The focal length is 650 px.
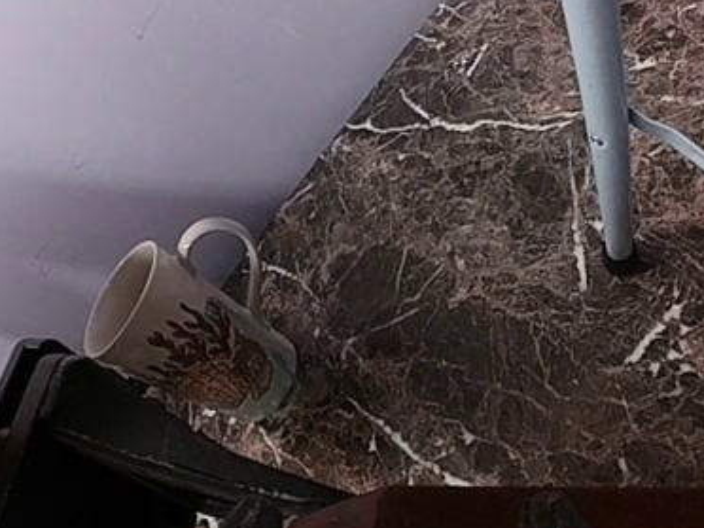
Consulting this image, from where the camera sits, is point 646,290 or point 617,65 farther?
point 646,290

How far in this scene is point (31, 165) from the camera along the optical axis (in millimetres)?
572

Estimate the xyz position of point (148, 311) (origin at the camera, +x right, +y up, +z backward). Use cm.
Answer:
(-13.0, -3.2, -40.3)

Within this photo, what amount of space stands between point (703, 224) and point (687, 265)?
2.5 centimetres

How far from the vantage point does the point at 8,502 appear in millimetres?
132

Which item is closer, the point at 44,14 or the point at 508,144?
the point at 508,144

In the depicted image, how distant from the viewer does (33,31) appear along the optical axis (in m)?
0.529

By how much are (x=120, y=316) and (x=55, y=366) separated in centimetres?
31.4

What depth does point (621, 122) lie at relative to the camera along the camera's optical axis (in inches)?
6.88

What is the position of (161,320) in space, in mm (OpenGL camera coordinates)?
(-123, -38, -410)

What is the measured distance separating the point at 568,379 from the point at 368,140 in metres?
0.340

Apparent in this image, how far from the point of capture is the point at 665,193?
325 mm

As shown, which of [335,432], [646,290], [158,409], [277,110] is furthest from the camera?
[277,110]

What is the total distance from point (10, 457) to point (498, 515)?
113 millimetres

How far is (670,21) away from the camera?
1.248 ft

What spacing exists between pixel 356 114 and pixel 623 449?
452 millimetres

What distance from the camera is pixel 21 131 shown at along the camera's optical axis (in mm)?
557

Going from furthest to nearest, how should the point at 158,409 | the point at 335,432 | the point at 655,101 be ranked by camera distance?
the point at 335,432 > the point at 655,101 > the point at 158,409

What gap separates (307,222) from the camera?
592mm

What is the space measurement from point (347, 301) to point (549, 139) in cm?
18.8

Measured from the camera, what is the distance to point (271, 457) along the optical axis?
1.489ft

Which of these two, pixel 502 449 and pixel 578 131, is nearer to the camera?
pixel 502 449

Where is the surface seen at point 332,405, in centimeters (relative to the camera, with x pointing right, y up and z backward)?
(-1.4, -9.7, -43.7)
